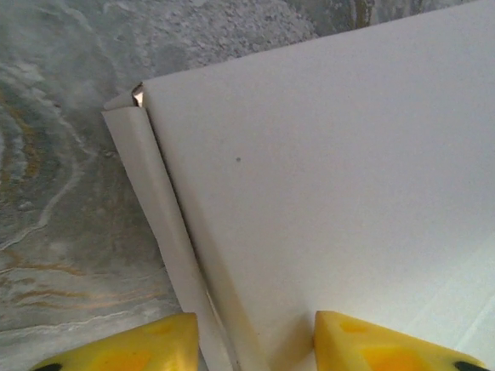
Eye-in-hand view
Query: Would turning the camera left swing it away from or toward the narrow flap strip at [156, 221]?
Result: toward
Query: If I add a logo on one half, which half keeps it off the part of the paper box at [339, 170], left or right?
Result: left
